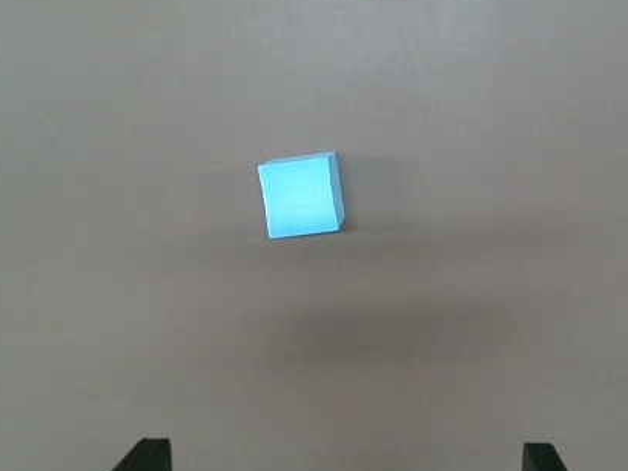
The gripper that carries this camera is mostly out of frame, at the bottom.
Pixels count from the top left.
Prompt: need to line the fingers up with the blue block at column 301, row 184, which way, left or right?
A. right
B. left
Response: B

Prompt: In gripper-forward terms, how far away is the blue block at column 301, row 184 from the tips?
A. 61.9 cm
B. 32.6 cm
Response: B

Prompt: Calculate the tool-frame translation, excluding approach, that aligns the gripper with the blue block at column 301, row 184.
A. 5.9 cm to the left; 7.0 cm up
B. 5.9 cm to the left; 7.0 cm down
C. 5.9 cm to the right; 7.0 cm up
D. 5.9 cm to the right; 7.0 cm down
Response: A

